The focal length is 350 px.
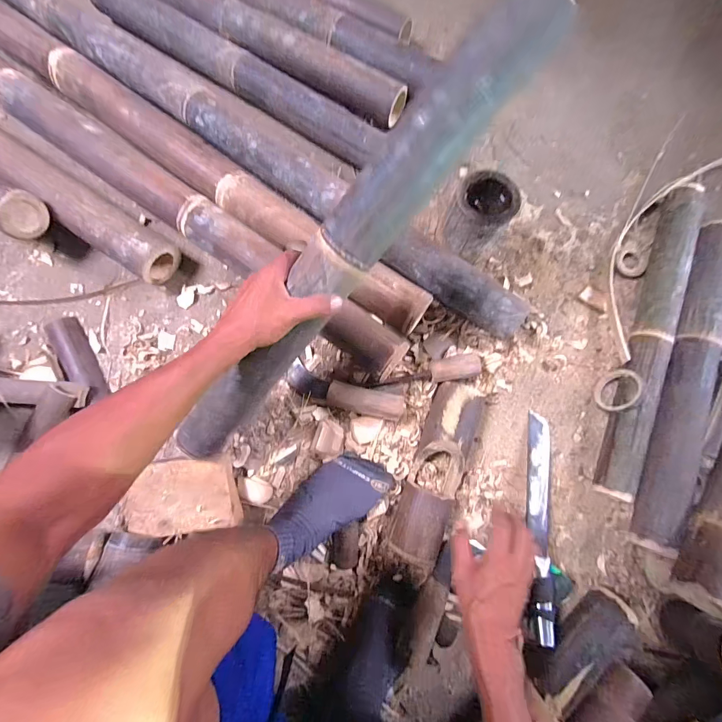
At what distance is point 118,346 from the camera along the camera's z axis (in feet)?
2.056

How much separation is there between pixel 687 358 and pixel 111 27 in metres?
1.156

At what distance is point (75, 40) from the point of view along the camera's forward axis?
65.4 centimetres

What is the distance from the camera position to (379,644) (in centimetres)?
50.8

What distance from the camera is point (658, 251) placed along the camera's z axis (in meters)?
0.632

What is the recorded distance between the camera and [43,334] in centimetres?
63.1

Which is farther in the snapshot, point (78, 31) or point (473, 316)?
point (78, 31)

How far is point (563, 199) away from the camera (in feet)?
2.248

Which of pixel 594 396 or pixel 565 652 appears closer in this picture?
pixel 565 652

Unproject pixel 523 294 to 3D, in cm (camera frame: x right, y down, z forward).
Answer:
(30.4, -12.4, 65.0)

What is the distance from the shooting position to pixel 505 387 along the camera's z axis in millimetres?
617

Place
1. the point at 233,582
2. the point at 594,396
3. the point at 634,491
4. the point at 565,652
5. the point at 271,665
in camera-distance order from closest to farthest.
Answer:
the point at 233,582 → the point at 271,665 → the point at 565,652 → the point at 634,491 → the point at 594,396

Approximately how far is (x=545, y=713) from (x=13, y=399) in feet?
3.004

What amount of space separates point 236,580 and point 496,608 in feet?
0.944

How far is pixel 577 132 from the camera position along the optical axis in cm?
70.7

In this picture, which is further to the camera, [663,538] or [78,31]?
[78,31]

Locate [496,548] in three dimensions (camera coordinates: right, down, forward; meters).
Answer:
(0.162, 0.224, 0.415)

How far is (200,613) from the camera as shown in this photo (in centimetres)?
22.5

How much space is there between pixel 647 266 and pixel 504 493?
49.5 cm

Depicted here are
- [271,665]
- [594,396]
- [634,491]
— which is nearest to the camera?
[271,665]

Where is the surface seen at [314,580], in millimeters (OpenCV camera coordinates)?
(-73, 349, 552)

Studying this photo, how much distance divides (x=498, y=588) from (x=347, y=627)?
0.892 feet

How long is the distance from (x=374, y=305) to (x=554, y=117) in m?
0.573
